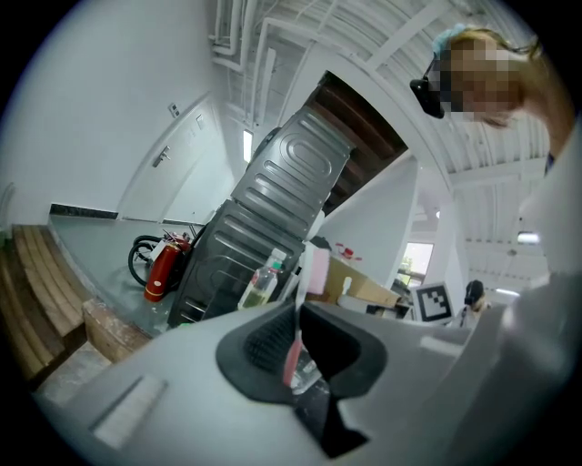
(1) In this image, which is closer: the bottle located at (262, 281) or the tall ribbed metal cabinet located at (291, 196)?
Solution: the bottle
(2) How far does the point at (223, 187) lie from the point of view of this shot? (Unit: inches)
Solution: about 156 inches
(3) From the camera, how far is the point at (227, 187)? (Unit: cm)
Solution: about 405 centimetres
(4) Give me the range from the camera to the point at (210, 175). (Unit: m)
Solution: about 2.81 metres
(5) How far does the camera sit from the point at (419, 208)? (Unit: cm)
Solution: about 201 centimetres
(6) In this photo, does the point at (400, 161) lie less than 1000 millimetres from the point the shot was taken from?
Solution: no
